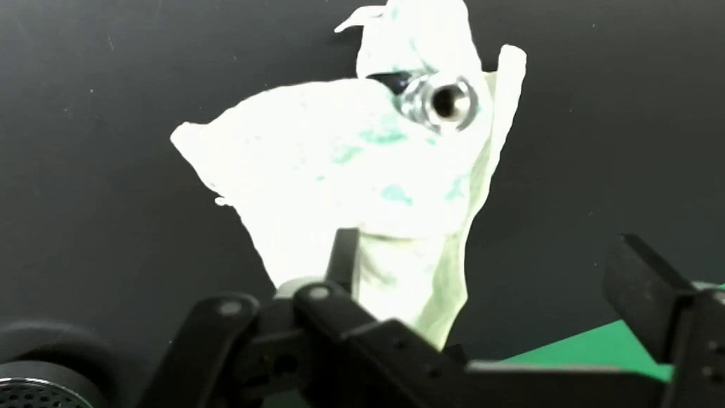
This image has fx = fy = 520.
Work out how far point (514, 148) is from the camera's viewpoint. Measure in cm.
34.6cm.
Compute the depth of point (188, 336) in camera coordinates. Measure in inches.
4.1in.
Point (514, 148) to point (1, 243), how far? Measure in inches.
13.0in.
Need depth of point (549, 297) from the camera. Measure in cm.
41.2cm.
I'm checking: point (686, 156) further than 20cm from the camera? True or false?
True.
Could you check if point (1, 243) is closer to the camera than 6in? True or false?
False.
